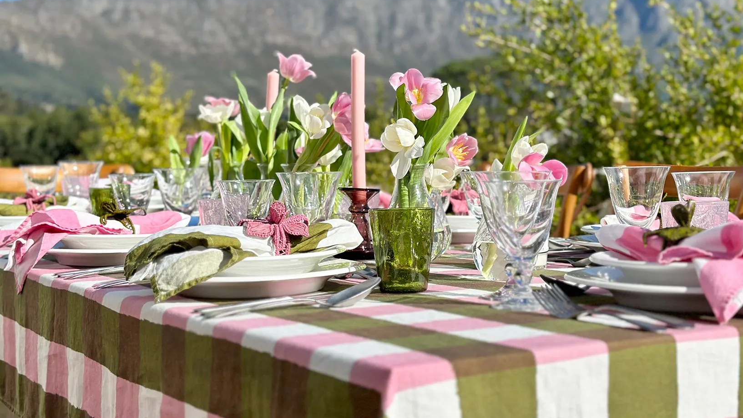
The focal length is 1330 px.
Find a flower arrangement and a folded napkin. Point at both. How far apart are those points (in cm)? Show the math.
Flower arrangement: pixel (425, 136), depth ≈ 184.3 cm
Folded napkin: pixel (219, 252), depth ≈ 154.4 cm
Gap in the image plane ≈ 28.5 cm
Depth gap = 184.3 - 154.4 = 29.9 cm
Total distance = sqrt(gap in the image plane^2 + depth gap^2) = sqrt(28.5^2 + 29.9^2) = 41.3 cm
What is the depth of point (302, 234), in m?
1.69
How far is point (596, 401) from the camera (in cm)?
128.5
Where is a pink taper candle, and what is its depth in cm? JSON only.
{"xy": [358, 119], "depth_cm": 197.7}
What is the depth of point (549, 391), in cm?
125.8
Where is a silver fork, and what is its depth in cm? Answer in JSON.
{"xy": [575, 310], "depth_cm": 141.6}
